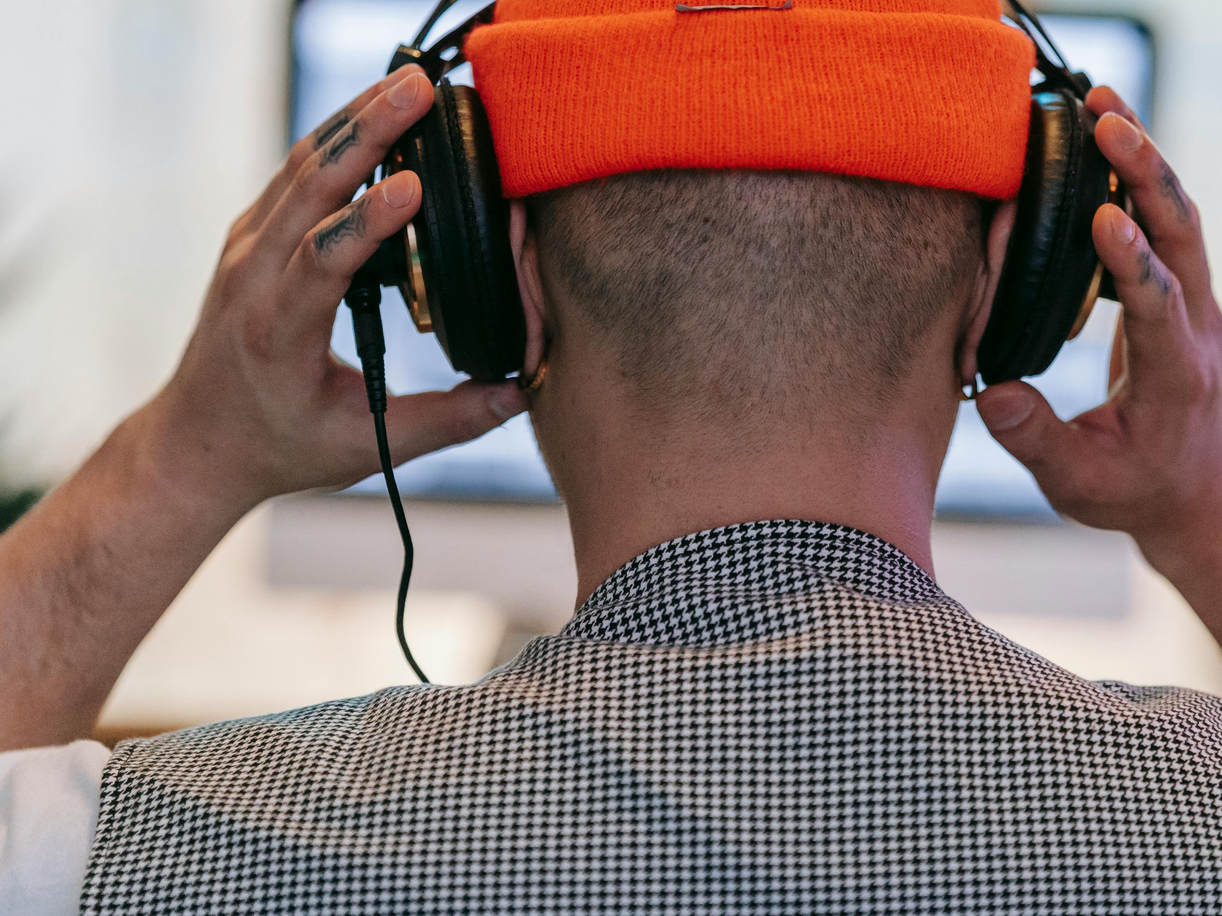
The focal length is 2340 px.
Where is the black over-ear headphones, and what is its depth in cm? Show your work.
Pixel: (488, 280)
Endpoints: (381, 247), (1124, 200)
Size in pixels = √((1124 − 381)² + (247 − 200)²) = 744 px
True size ≈ 23.1 cm
Distance = focal length × true size ÷ size in pixels = 2340 × 23.1 ÷ 744 = 72.7 cm
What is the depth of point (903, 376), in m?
0.710
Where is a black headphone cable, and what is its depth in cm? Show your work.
Pixel: (379, 396)
Endpoints: (361, 271), (419, 681)
Size in pixels = √((419 − 361)² + (681 − 271)²) = 414 px
True size ≈ 13.2 cm
Distance = focal length × true size ÷ size in pixels = 2340 × 13.2 ÷ 414 = 74.6 cm
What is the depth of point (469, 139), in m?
0.717
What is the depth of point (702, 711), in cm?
63.7
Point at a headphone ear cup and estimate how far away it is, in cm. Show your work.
Pixel: (463, 238)
Endpoints: (441, 82), (483, 380)
Size in pixels = √((483 − 441)² + (380 − 82)²) = 301 px
True size ≈ 9.3 cm
Distance = focal length × true size ÷ size in pixels = 2340 × 9.3 ÷ 301 = 72.3 cm
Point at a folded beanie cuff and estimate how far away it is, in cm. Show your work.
Pixel: (760, 97)
Endpoints: (479, 93), (1028, 97)
Size in pixels = √((1028 − 479)² + (97 − 93)²) = 549 px
True size ≈ 16.5 cm
Distance = focal length × true size ÷ size in pixels = 2340 × 16.5 ÷ 549 = 70.3 cm
